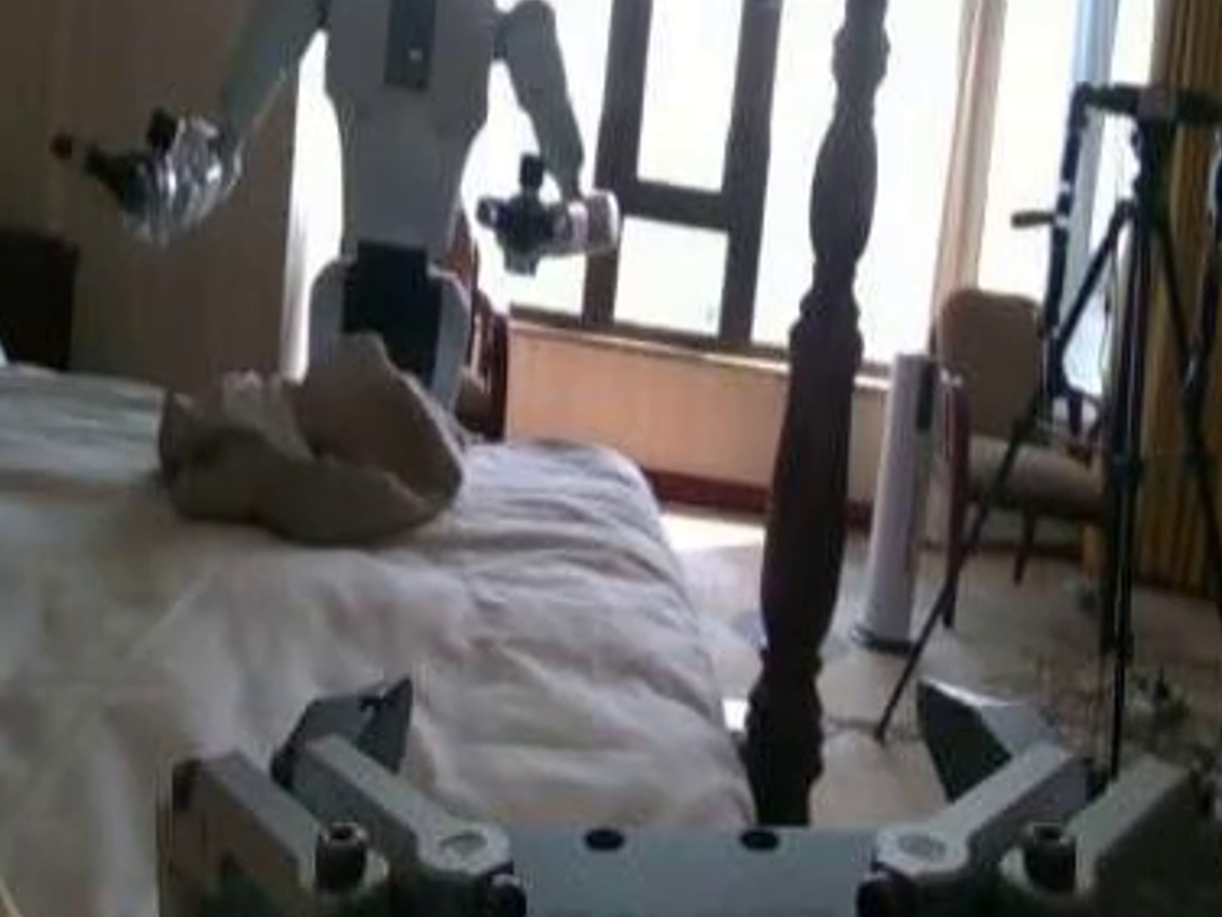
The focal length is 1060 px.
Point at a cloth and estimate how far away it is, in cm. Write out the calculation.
Position in the image: (391, 447)
Edges: (174, 501), (439, 412)
Apparent size = sqrt((439 - 174)^2 + (501 - 412)^2) = 280 px
True size: about 30.0 cm
Distance = focal length * true size / apparent size = 1060 * 30.0 / 280 = 113.6 cm
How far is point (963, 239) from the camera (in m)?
4.401
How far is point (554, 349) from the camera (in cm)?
446.3
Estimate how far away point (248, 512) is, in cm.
109.3
